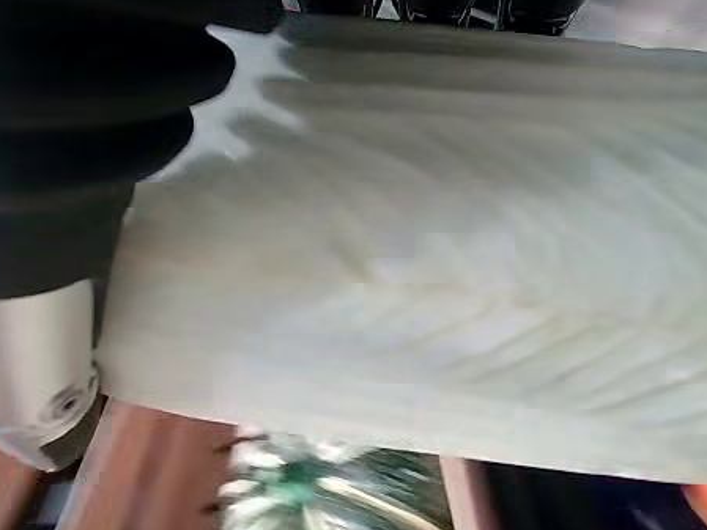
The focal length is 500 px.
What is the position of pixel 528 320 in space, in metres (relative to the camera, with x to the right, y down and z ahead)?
(0.031, 0.010, 0.086)

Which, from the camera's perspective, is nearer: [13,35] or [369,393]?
[13,35]

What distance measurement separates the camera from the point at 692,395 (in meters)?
0.086

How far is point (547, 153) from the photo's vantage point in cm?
8.6

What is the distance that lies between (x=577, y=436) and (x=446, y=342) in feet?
0.106

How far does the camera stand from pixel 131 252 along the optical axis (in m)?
0.081

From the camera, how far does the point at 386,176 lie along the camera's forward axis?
0.089 meters

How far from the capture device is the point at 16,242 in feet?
0.210

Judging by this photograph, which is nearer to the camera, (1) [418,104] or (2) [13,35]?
(2) [13,35]

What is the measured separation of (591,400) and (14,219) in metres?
0.088

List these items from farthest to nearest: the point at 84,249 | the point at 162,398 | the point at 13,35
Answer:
the point at 162,398
the point at 84,249
the point at 13,35

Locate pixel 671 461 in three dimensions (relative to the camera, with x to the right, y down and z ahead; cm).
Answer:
(6.1, 3.8, 9.1)

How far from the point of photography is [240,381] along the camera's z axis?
0.093 metres

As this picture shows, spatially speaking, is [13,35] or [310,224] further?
[310,224]

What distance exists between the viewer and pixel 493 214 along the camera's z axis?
8.6cm

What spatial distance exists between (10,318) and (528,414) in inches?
3.23

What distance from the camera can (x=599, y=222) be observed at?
0.270ft

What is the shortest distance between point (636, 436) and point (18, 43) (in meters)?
0.104

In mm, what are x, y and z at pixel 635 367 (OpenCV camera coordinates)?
(51, 18, 87)

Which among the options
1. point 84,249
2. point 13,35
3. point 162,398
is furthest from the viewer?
point 162,398

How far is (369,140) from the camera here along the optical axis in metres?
0.089

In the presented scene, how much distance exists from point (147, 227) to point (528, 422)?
73 mm

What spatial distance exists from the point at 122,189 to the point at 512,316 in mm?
64
